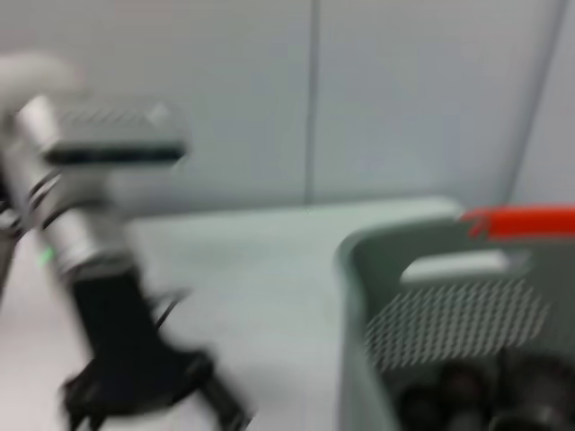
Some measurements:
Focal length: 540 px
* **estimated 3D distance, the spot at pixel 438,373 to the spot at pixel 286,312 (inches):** 7.0
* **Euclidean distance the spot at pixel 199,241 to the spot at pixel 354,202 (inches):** 9.5
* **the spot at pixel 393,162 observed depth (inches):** 30.7
